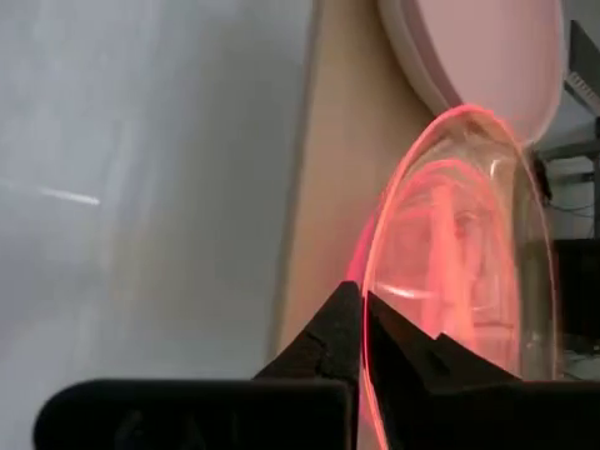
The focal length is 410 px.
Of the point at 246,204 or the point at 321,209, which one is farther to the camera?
the point at 246,204

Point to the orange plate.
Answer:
(463, 250)

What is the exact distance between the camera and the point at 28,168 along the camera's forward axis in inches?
9.79

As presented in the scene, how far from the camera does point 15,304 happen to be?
0.242 metres

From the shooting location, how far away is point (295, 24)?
368mm

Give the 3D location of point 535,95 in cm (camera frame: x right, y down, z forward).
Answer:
(15.8, -8.7, 26.3)

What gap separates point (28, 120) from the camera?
9.85 inches

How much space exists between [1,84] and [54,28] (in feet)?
0.162

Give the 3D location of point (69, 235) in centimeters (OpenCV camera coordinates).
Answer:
(-14.5, 0.7, 25.9)

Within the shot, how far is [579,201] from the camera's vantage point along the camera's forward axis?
2683mm

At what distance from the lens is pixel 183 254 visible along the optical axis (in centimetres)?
29.9

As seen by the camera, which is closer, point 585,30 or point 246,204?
point 246,204

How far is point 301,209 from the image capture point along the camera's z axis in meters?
0.188

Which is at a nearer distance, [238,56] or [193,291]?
[193,291]

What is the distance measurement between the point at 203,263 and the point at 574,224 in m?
3.025

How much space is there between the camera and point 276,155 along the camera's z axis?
0.350 meters

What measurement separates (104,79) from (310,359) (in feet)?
0.908

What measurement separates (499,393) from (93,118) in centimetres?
29.3
